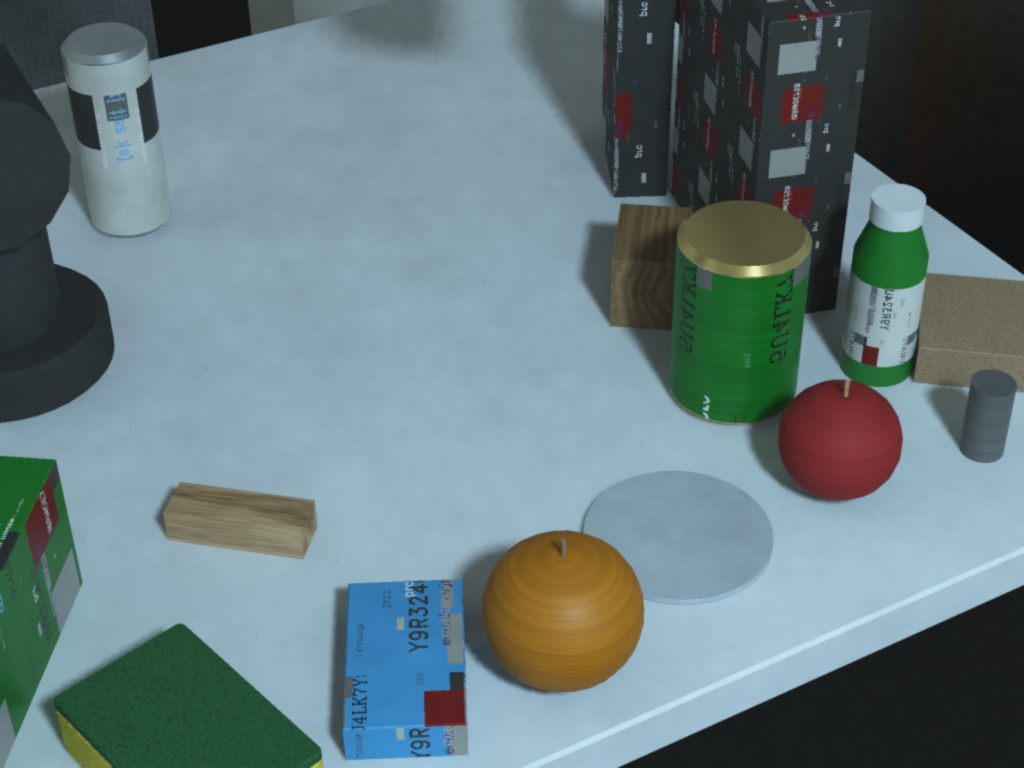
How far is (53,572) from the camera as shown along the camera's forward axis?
895mm

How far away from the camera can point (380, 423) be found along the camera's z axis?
1.04m

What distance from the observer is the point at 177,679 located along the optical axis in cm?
83.9

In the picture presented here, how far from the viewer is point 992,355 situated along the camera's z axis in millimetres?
1044

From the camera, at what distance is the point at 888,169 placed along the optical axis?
7.274ft

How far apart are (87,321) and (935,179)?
56.11 inches

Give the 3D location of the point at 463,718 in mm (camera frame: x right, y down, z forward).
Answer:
(-22, 154, 836)

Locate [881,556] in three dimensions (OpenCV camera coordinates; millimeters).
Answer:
(194, 90, 950)

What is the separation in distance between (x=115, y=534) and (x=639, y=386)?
31.3 centimetres

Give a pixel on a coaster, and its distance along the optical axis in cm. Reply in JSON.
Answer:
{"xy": [684, 535], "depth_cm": 95.9}

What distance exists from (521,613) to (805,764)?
1300mm

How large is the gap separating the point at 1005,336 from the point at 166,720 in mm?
535

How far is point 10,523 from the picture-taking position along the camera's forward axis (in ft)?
2.79

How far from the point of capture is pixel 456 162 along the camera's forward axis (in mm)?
1268

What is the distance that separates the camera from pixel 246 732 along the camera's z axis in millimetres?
813

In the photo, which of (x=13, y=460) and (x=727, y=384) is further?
(x=727, y=384)

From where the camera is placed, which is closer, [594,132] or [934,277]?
[934,277]

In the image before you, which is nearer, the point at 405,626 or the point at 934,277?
the point at 405,626
